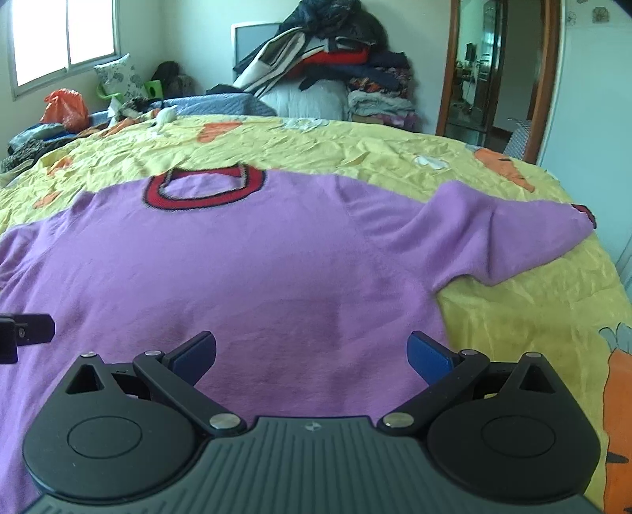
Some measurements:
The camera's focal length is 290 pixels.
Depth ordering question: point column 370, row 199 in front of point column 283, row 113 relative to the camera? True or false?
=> true
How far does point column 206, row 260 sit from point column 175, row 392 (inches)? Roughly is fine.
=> That's roughly 7 inches.
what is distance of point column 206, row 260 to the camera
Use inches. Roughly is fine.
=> About 10 inches from the camera.
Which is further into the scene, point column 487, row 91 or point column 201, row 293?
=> It would be point column 487, row 91.
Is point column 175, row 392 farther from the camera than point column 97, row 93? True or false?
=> false
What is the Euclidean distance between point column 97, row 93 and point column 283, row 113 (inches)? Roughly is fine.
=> ~64 inches
